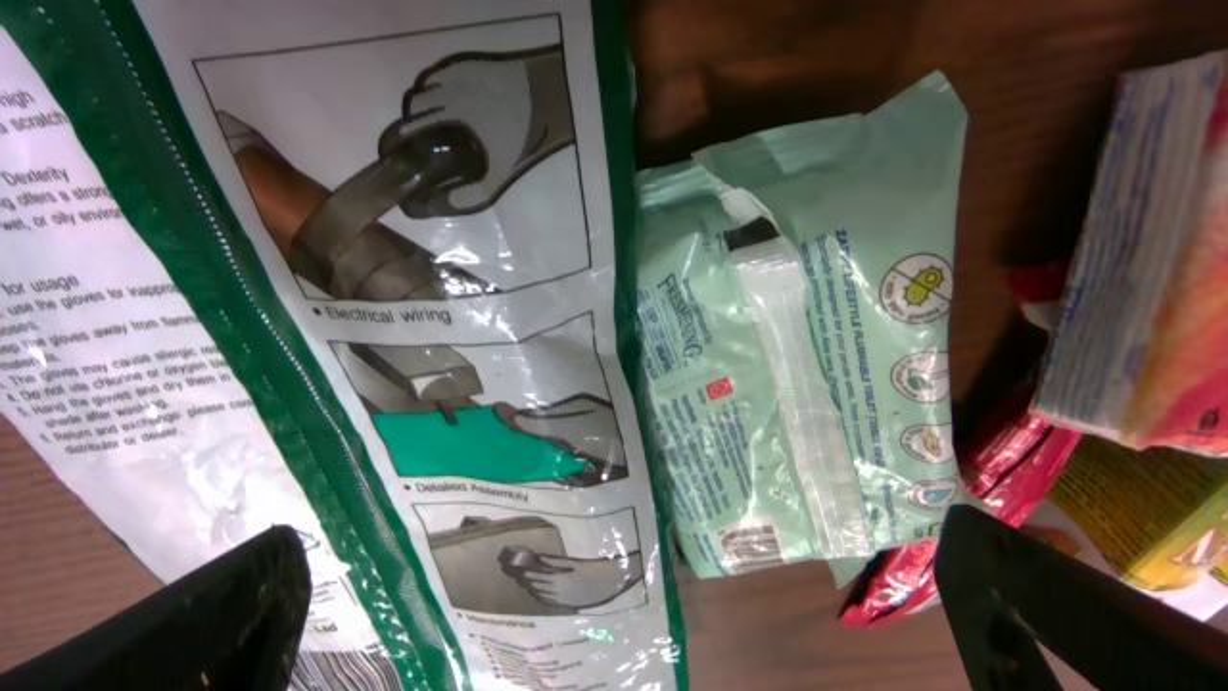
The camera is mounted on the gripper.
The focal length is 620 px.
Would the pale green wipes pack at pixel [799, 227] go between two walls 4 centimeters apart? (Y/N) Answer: N.
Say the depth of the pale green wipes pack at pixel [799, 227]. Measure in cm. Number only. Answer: 10.9
